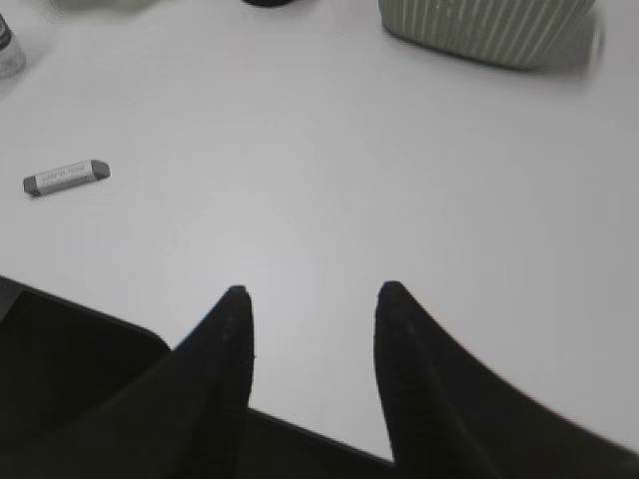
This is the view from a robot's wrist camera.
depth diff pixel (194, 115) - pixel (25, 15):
-7.1 cm
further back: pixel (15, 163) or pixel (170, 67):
pixel (170, 67)
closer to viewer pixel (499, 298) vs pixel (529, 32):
pixel (499, 298)
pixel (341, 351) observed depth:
32.4 cm
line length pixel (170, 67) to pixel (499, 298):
35.6 cm
